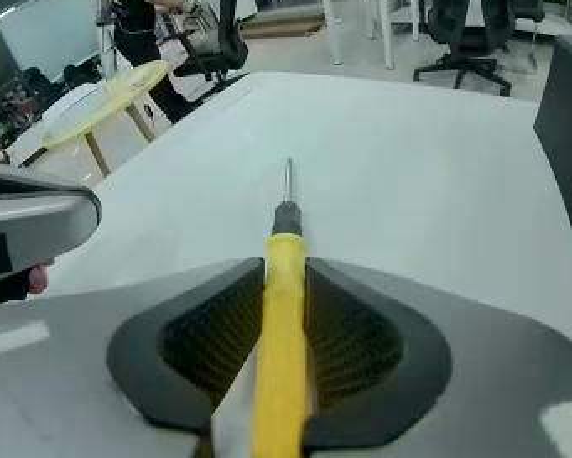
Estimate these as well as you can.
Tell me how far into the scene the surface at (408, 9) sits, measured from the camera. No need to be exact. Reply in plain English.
The estimated depth of the surface at (408, 9) from the camera is 74 in.

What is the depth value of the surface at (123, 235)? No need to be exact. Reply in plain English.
The distance from the camera to the surface at (123, 235) is 7 in.

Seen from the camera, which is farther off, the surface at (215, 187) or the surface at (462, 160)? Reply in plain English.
Of the two, the surface at (215, 187) and the surface at (462, 160), the farther is the surface at (215, 187).

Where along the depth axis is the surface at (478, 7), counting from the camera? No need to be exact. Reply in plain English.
From the viewpoint of this photo, the surface at (478, 7) is 28 in away.

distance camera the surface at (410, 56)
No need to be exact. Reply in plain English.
In this image, the depth of the surface at (410, 56) is roughly 65 in.

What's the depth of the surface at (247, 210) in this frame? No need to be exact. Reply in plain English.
Relative to the camera, the surface at (247, 210) sits at a depth of 7 in.

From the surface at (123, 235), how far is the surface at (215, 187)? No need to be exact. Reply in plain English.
From the surface at (123, 235) to the surface at (215, 187) it is 3 in.

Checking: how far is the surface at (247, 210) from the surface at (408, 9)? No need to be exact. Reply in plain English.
Going straight from the surface at (247, 210) to the surface at (408, 9) covers 125 in.

